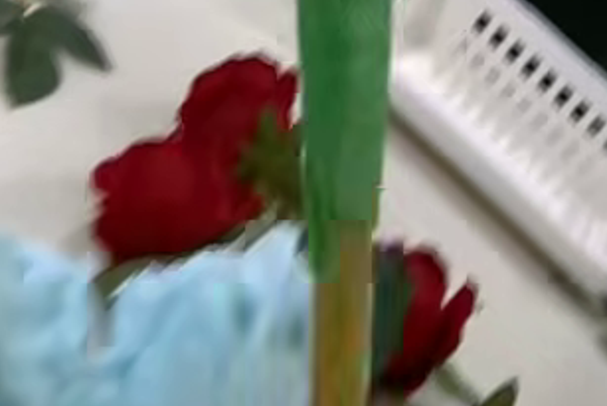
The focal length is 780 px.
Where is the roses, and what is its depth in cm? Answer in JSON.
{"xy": [192, 177], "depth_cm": 37.2}
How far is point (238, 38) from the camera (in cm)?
65.4
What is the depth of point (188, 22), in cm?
61.9
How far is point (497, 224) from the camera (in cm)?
70.6
